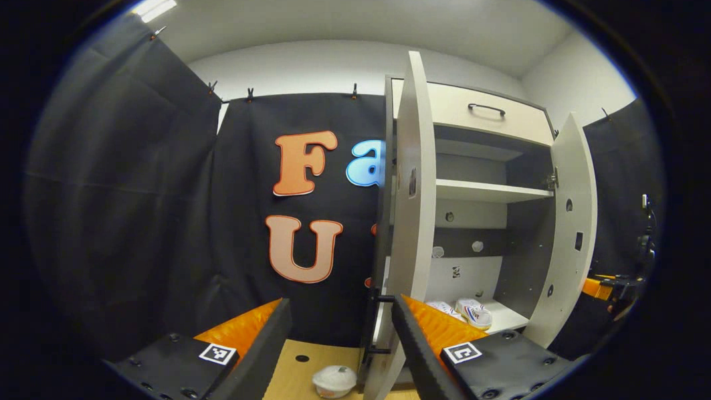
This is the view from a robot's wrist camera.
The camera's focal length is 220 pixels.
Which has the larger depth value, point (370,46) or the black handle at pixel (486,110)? point (370,46)
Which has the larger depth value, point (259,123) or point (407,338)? point (259,123)
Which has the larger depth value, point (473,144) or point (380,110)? point (380,110)
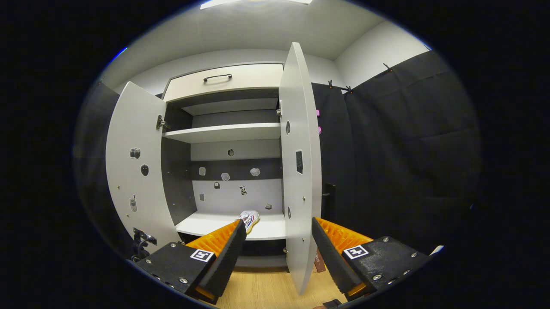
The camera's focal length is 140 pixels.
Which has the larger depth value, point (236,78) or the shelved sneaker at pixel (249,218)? the shelved sneaker at pixel (249,218)
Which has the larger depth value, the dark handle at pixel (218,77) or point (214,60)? point (214,60)
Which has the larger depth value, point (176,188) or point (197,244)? point (176,188)
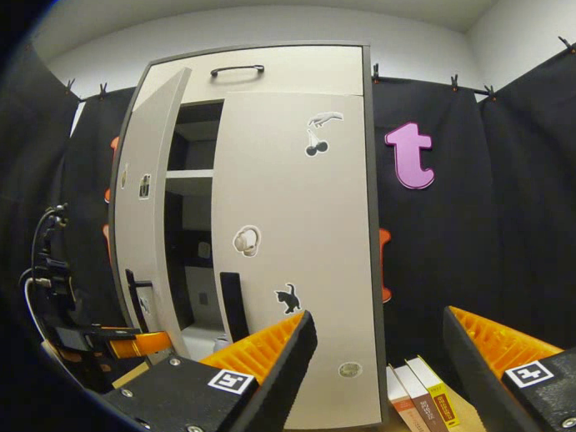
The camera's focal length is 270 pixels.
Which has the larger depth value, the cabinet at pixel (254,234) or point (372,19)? point (372,19)
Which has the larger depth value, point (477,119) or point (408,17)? point (408,17)
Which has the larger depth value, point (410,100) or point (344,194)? point (410,100)
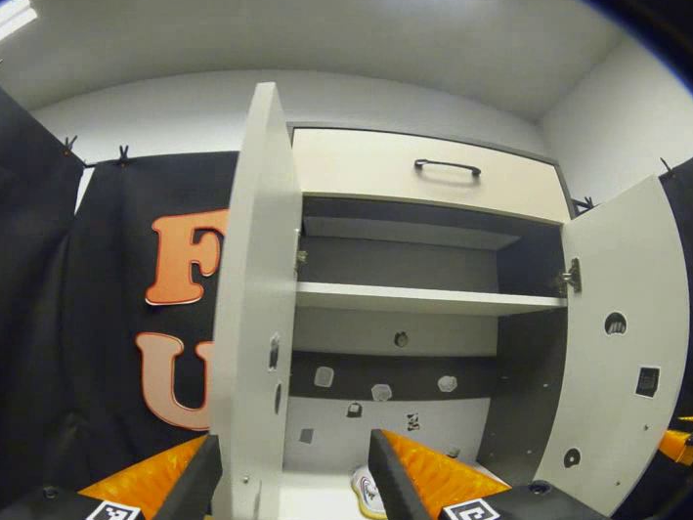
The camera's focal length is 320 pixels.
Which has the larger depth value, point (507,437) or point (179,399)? point (179,399)
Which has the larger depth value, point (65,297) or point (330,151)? point (65,297)
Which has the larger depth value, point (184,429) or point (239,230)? point (184,429)
